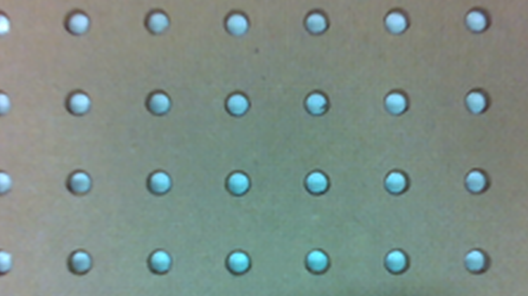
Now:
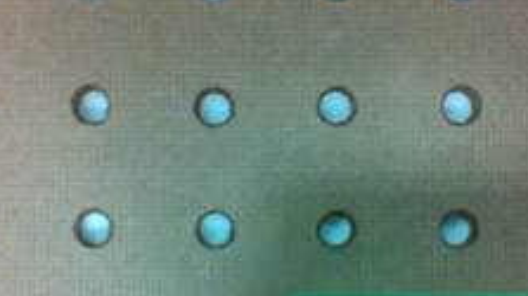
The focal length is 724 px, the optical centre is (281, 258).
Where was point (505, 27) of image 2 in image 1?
[424, 212]
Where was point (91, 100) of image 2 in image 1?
[159, 257]
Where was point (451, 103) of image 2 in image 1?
[390, 260]
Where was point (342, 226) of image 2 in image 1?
out of view
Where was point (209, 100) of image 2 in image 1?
[235, 257]
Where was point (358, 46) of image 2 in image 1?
[331, 224]
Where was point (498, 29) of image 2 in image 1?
[420, 213]
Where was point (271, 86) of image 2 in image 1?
[275, 249]
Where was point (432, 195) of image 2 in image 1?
out of view
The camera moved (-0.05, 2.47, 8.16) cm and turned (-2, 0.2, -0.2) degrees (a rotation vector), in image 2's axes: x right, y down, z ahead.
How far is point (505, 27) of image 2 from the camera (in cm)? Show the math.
Same point in image 1: (424, 212)
Lens distortion: small
With the camera's turn undone = (424, 212) rotated by (2, -0.2, 0.2) degrees = (422, 187)
Parallax in y = 187 - 27 = 160 px
Pixels from centre = 187 - 258 = -71 px
Depth = (focal length · move down - pixels from centre · move ahead) / parallax = (724 · 2.47 - (-71) · 8.16) / 160 = (1788.28 - (-579.36)) / 160 = 2367.64 / 160 = 14.8 cm
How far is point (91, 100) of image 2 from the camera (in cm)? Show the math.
Same point in image 1: (159, 257)
Lens distortion: small
With the camera's turn undone = (159, 257) rotated by (2, -0.2, 0.2) degrees = (156, 231)
Parallax in y = 231 - 100 = 131 px
Pixels from centre = 231 - 258 = -27 px
Depth = (focal length · move down - pixels from centre · move ahead) / parallax = (724 · 2.47 - (-27) · 8.16) / 131 = (1788.28 - (-220.32)) / 131 = 2008.6 / 131 = 15.3 cm
